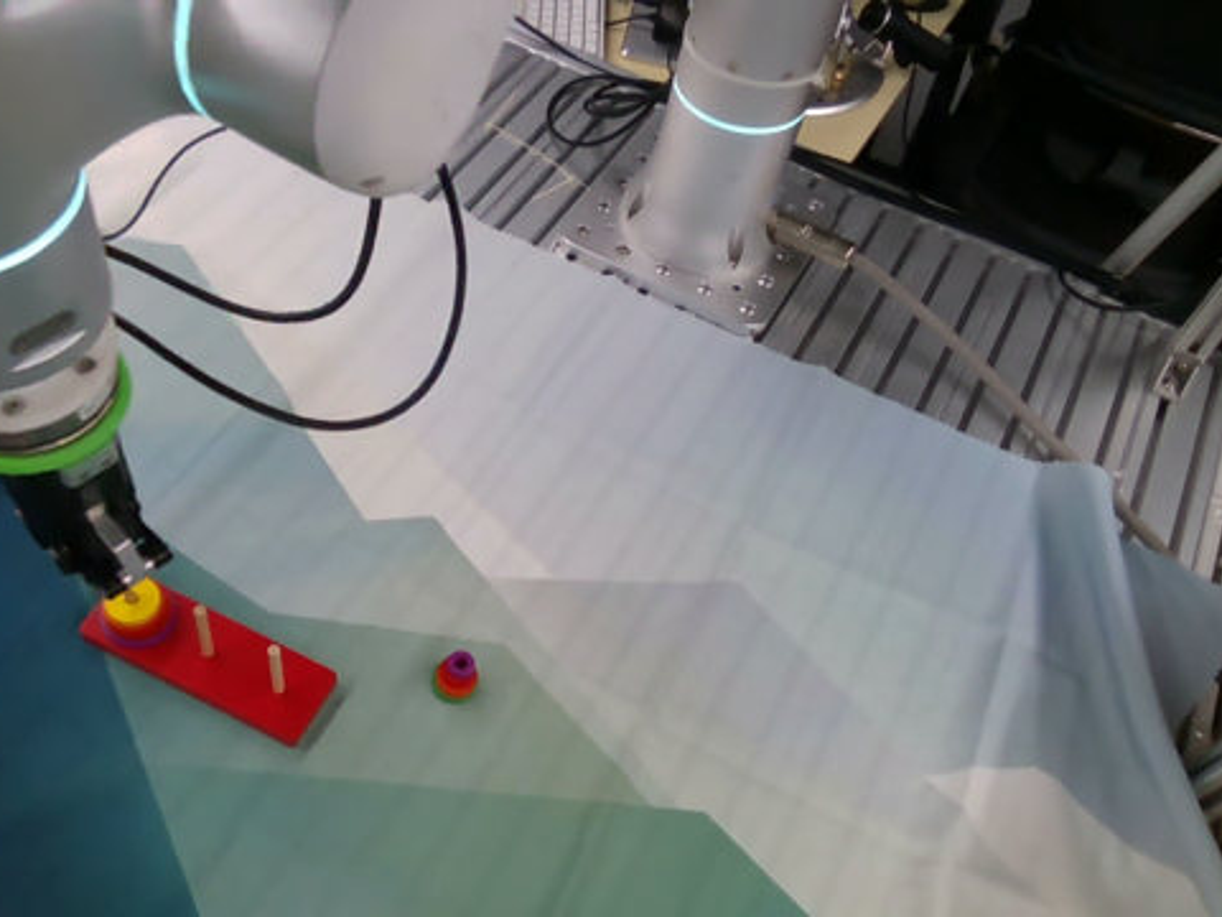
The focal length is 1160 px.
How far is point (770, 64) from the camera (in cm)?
96.5
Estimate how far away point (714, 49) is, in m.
0.976
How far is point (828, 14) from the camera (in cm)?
94.0
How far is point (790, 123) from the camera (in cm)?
102.6
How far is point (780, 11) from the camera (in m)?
0.927
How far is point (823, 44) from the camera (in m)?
0.971
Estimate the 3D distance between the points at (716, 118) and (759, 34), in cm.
8.9
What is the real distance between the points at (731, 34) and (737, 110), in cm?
6.9
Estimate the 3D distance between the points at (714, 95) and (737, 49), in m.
0.050
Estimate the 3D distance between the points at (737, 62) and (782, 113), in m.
0.069
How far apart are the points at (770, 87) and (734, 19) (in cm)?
6.8
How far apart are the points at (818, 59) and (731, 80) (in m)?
0.075
